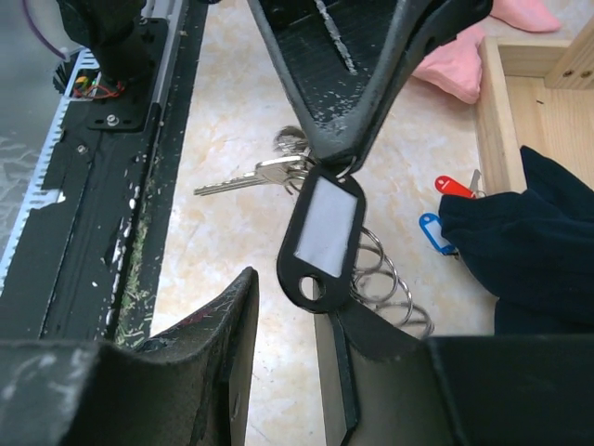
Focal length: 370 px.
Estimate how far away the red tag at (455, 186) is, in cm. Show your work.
True span ~ 3.8 cm
Opposite edges: (434, 183), (469, 188)
Span in the image = sqrt((469 - 434)**2 + (188 - 183)**2) = 35 px
Depth = focal length * true span / span in the image = 370 * 3.8 / 35 = 40.2 cm
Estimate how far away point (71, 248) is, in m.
0.382
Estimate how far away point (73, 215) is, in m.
0.396
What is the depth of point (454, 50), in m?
0.436
